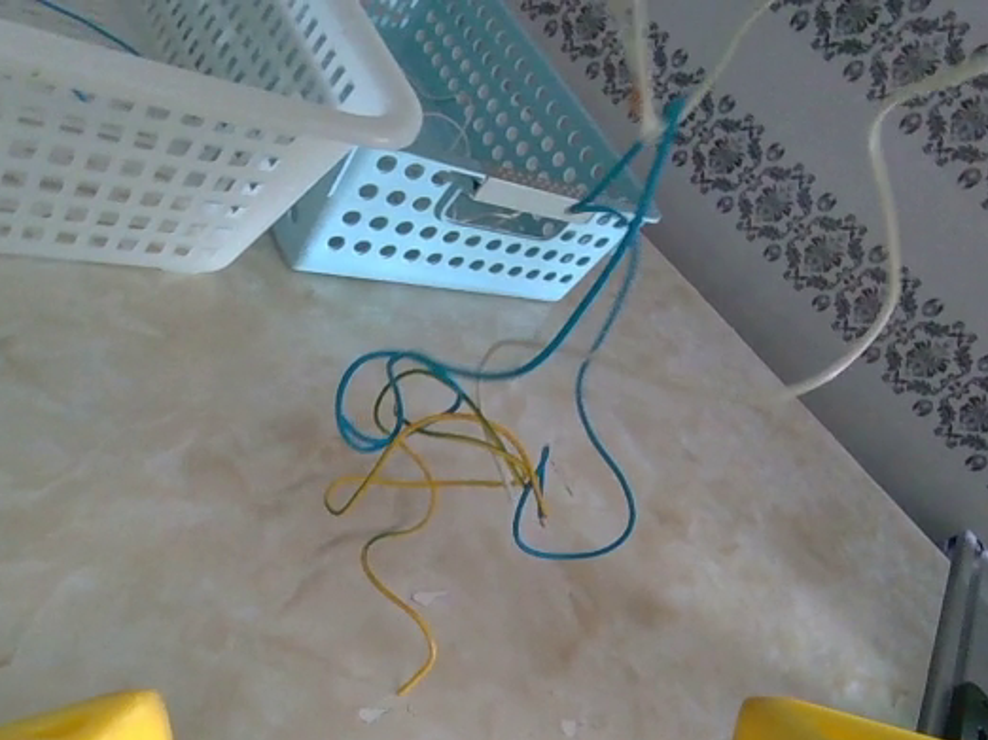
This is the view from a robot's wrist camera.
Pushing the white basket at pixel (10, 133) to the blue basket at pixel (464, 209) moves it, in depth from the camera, farther
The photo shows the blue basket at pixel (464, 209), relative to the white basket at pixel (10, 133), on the right.
